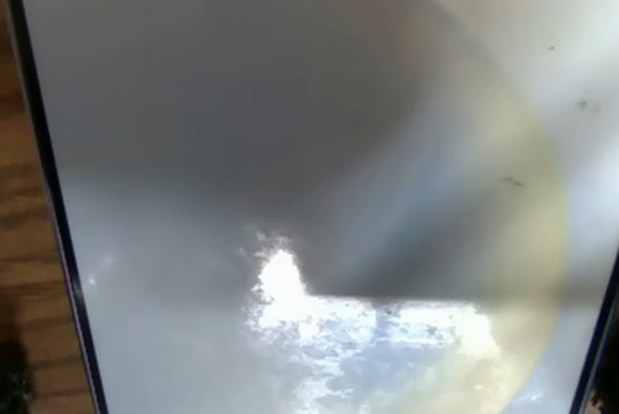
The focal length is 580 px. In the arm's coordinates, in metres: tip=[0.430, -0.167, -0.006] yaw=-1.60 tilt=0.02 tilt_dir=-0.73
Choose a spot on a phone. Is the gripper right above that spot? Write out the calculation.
Phone: at (358, 34)
Spot straight below the gripper: (292, 373)
Gap right in the picture: about 0.007 m
Gap up in the picture: about 0.057 m
Picture right, in the arm's axes = (cos(yaw), sin(yaw)) = (cos(-1.60), sin(-1.60)) = (-0.029, -1.000)
Picture up, in the arm's axes = (-sin(yaw), cos(yaw)) = (1.000, -0.029)
Move = gap right * picture right + gap up * picture up = 0.007 * (-0.029, -1.000) + 0.057 * (1.000, -0.029) = (0.057, -0.009) m
Goal = tip + move = (0.430, -0.167) + (0.057, -0.009) = (0.487, -0.176) m
Length of the move = sqrt(0.057^2 + (-0.009)^2) = 0.058 m
Lined up (within 0.02 m)? 0.058 >= 0.02, so no
